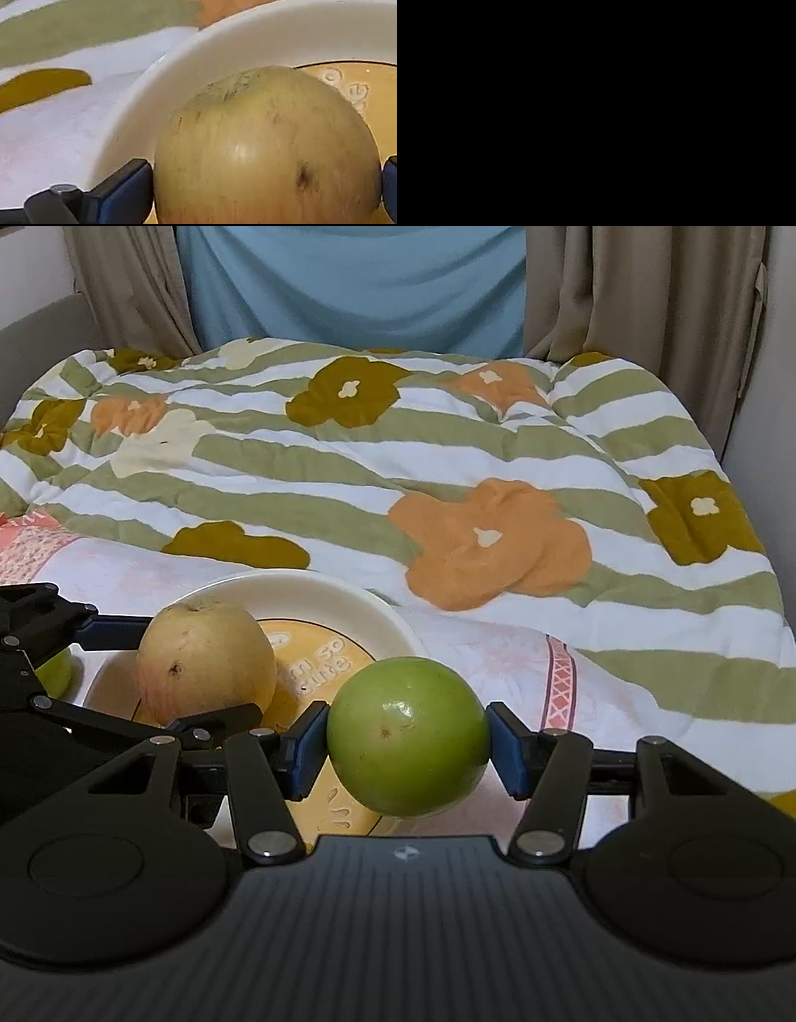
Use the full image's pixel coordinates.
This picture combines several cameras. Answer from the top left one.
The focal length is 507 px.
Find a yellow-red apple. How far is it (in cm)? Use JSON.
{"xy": [268, 179], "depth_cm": 12.4}
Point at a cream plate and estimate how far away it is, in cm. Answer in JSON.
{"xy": [296, 23], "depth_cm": 22.5}
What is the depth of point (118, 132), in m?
0.19
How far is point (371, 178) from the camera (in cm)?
13.8
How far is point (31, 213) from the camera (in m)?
0.09
